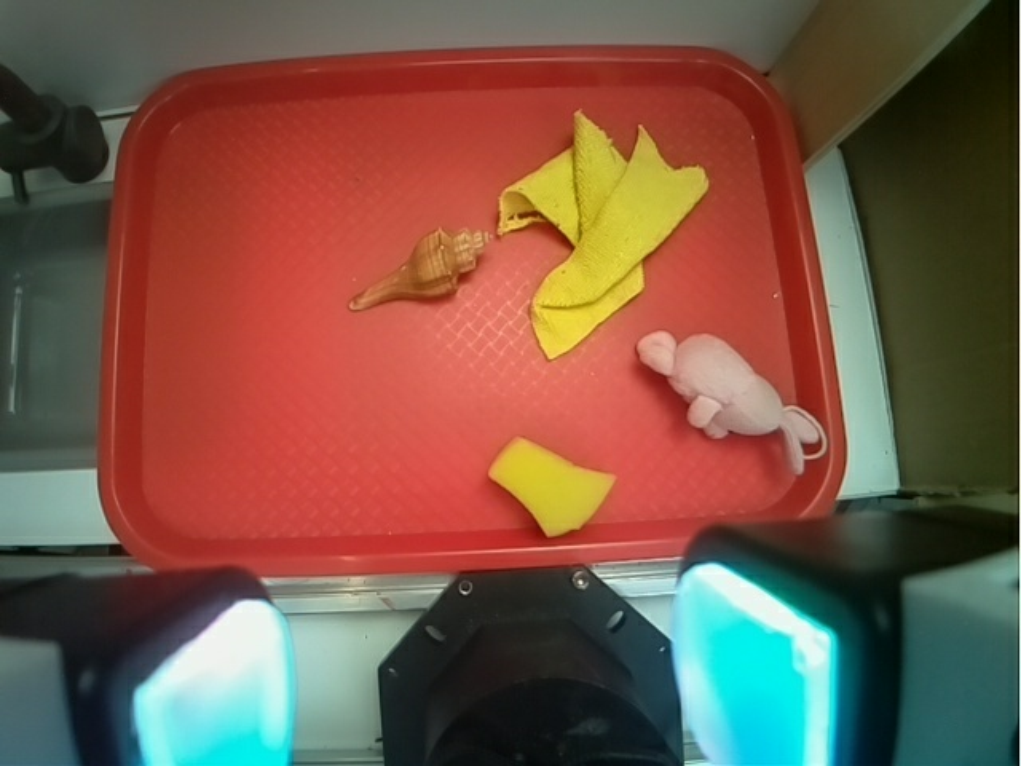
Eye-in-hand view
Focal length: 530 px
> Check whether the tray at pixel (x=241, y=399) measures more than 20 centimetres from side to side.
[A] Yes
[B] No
[A]
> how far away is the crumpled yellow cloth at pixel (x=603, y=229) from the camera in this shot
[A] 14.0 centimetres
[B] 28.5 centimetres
[B]
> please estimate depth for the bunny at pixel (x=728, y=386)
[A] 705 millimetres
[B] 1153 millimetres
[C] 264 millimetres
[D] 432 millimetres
[C]
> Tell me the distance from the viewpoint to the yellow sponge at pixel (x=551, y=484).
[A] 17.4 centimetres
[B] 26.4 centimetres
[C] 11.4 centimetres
[B]
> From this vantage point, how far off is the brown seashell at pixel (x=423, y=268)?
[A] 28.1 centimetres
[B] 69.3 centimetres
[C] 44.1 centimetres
[A]
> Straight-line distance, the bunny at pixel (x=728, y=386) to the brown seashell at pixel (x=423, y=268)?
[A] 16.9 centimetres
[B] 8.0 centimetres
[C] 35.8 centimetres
[A]
